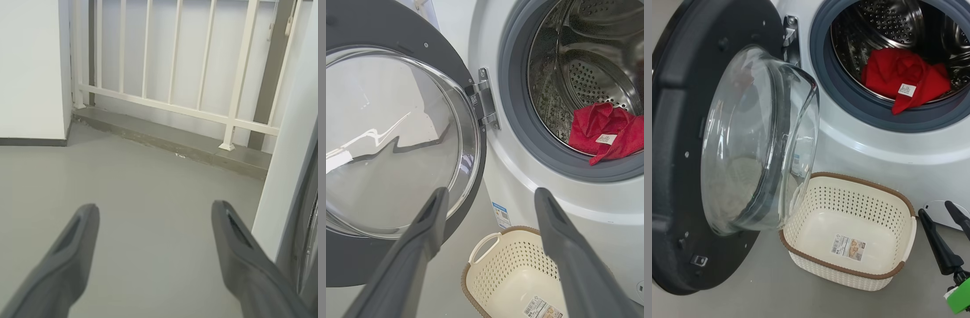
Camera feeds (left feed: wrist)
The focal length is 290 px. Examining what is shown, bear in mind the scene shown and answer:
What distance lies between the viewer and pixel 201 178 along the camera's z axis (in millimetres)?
1256

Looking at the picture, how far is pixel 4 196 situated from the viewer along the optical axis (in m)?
1.035

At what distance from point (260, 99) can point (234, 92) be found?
0.497ft

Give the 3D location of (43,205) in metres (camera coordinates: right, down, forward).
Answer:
(-0.402, 0.163, 1.003)

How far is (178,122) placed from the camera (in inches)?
60.10

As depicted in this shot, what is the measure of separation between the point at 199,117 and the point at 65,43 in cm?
75.7

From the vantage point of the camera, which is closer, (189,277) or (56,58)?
(189,277)

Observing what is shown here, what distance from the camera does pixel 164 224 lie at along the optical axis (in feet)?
3.104

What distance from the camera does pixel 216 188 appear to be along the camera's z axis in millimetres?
1168

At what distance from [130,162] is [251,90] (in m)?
0.658

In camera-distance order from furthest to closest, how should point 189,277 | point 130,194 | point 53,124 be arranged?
point 53,124 > point 130,194 > point 189,277

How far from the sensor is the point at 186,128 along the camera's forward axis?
151.4 centimetres

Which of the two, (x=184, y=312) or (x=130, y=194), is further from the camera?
(x=130, y=194)

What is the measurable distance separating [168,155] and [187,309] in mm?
882

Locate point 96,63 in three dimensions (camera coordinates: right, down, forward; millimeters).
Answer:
(-338, -517, 1563)

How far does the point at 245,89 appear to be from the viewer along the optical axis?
1.333 metres

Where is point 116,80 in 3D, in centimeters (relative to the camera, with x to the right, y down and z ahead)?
(-22.8, -42.4, 156.7)

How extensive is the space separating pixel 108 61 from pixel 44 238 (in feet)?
3.437

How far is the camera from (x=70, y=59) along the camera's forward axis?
1560 millimetres

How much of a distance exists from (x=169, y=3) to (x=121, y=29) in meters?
0.270

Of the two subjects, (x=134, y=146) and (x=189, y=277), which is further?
(x=134, y=146)

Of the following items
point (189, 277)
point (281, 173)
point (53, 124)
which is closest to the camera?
point (281, 173)

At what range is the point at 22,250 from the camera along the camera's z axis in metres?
0.789
